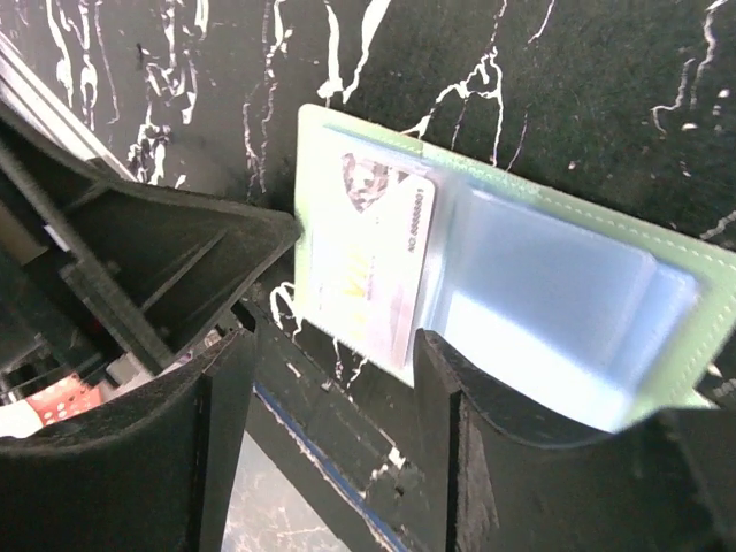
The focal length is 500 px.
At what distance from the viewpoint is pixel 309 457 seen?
0.31 m

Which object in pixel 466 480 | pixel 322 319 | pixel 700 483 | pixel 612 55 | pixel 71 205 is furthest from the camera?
pixel 322 319

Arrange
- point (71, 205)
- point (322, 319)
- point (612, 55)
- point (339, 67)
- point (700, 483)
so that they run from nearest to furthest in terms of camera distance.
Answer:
point (700, 483) → point (612, 55) → point (71, 205) → point (339, 67) → point (322, 319)

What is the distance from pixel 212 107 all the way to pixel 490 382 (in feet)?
0.69

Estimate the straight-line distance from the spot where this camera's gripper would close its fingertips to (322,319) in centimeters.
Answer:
8.6

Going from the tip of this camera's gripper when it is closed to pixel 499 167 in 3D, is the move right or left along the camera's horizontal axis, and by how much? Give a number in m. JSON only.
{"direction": "right", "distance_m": 0.052}

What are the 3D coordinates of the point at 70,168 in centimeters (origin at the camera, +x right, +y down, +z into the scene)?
(-9.1, -3.3, 15.1)

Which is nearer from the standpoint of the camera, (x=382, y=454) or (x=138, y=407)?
(x=138, y=407)

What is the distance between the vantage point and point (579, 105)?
0.446 feet

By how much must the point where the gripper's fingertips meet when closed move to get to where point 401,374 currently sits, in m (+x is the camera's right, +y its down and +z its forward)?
(0.025, 0.023, 0.064)

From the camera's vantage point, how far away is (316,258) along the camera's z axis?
221mm

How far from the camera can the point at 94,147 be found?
369 millimetres

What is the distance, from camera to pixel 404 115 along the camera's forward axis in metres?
0.17

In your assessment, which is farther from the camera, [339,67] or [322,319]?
[322,319]

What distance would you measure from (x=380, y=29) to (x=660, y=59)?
88 millimetres

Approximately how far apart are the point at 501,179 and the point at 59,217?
137 millimetres

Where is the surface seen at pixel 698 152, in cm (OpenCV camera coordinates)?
(8.0, -3.0, 12.2)

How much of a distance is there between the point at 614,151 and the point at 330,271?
12.2 cm

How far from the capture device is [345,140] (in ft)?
0.62

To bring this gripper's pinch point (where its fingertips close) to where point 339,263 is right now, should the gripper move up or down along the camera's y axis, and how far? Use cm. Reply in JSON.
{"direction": "up", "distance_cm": 2.4}

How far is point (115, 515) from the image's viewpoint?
62mm

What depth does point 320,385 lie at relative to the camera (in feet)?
0.92

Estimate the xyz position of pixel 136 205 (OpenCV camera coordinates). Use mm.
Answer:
(-81, -25, 172)

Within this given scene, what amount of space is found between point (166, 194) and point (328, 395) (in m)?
0.15

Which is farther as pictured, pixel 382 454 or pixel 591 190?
pixel 382 454

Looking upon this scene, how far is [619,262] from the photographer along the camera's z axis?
0.14 meters

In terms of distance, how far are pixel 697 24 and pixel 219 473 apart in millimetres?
147
